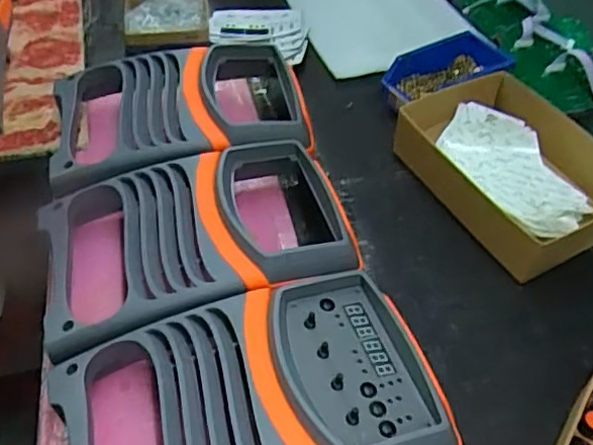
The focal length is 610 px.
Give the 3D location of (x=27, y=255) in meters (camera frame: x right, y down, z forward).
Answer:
(-0.479, 0.059, 1.072)

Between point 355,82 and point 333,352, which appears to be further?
point 355,82

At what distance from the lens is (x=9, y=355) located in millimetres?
1149

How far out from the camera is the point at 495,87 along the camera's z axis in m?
0.81

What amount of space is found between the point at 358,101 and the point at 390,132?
0.331 ft

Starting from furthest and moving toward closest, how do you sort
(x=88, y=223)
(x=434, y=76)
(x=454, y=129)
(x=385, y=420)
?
(x=434, y=76), (x=454, y=129), (x=88, y=223), (x=385, y=420)

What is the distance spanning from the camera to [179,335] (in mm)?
551

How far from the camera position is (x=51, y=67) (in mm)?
928

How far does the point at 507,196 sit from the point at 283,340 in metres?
0.37

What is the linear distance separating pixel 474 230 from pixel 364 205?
5.33 inches

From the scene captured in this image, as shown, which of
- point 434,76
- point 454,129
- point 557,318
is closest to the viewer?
point 557,318

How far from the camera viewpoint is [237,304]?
1.864 ft

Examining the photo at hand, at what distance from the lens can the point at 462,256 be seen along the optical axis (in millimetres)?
720

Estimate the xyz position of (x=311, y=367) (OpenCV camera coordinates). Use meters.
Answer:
(0.013, 0.125, 0.526)

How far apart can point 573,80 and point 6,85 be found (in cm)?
84.2

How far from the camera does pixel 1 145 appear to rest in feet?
2.67

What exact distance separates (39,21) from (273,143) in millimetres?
551

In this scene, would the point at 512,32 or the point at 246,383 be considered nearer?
the point at 246,383

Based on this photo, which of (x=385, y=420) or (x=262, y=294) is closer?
(x=385, y=420)

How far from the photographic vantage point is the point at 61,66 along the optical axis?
921 millimetres

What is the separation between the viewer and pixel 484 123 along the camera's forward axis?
0.81 metres

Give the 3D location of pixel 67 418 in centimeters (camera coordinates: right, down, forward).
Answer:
(-19.8, 16.9, 52.0)

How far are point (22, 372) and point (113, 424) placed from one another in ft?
2.29
